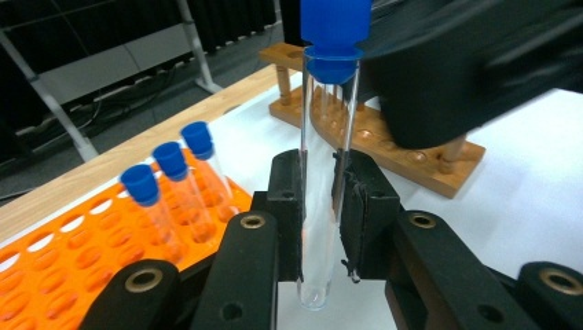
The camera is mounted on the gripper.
The physical width of the blue cap seen at (138, 180) comes out to 0.6 inches.
